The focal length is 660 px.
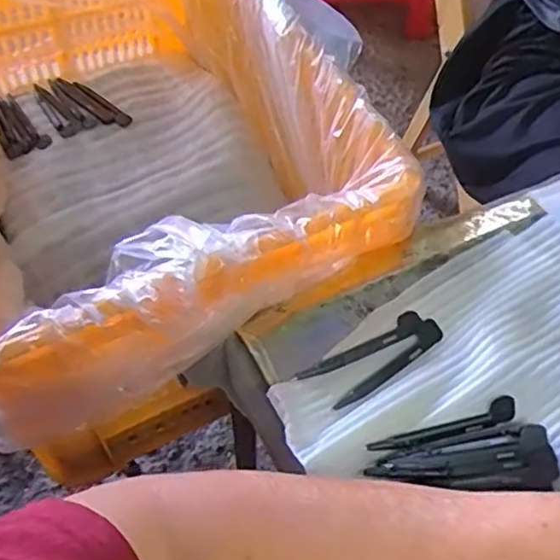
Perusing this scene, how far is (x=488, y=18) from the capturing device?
80.9cm

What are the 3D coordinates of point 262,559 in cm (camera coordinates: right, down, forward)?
(-0.7, 11.5, 27.2)

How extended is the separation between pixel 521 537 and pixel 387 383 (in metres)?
0.157

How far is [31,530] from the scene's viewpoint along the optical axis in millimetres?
252

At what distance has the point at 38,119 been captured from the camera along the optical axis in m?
0.728

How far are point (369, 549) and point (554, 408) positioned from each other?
0.658 feet

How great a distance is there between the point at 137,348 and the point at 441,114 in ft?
1.840

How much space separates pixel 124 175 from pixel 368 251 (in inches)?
12.46

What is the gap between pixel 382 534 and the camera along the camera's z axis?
28.1cm

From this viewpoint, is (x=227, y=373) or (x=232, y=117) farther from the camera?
(x=232, y=117)

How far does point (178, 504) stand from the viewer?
0.281 meters

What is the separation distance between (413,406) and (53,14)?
575 mm

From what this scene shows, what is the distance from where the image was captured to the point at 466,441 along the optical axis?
1.293ft

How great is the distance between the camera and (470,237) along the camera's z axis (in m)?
0.510

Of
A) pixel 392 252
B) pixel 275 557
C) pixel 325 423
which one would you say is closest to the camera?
pixel 275 557

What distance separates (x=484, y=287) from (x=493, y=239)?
0.051 meters

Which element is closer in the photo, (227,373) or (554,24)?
(227,373)

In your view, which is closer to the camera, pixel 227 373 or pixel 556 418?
pixel 556 418

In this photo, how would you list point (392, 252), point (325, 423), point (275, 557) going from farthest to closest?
1. point (392, 252)
2. point (325, 423)
3. point (275, 557)

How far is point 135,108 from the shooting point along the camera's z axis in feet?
2.488

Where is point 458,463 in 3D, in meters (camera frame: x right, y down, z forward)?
(0.104, 0.106, 0.382)

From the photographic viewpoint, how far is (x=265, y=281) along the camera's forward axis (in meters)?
0.470

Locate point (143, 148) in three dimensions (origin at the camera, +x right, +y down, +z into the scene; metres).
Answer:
(-0.146, -0.141, 0.718)
